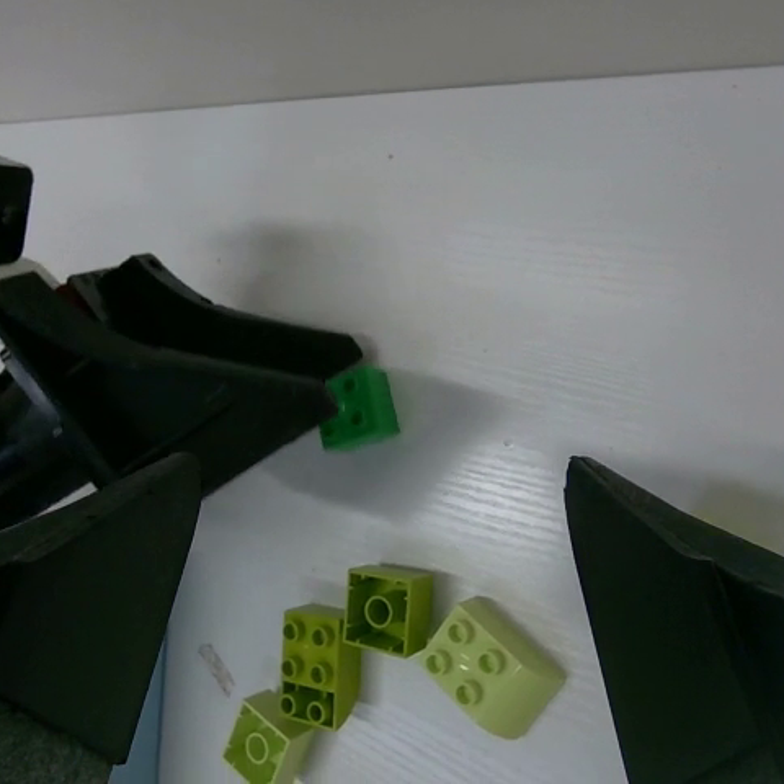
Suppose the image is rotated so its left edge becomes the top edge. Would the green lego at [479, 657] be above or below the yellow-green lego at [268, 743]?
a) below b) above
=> a
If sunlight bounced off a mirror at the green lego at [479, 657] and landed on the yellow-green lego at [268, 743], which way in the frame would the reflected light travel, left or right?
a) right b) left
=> b
